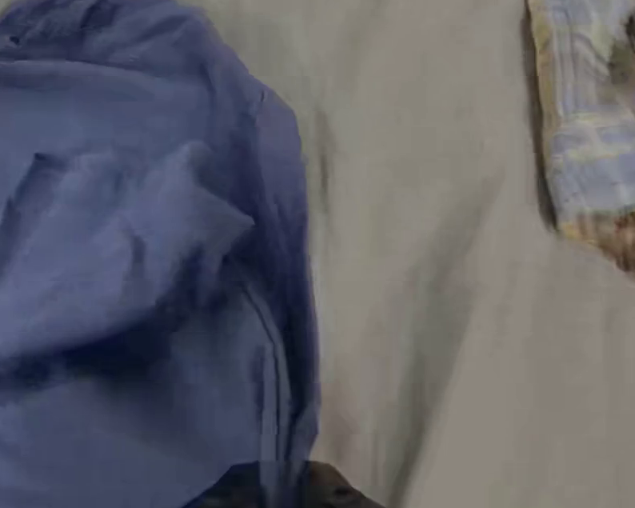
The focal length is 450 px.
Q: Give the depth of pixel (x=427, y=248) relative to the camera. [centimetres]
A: 19.0 cm.
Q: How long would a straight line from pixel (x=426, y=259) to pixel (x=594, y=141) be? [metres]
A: 0.107 m.
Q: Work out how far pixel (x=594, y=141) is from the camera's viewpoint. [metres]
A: 0.193 m.
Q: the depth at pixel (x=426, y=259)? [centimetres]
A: 18.8 cm.
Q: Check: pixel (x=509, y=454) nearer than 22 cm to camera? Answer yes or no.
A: Yes.
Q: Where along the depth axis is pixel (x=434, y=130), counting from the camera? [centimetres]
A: 21.9 cm.
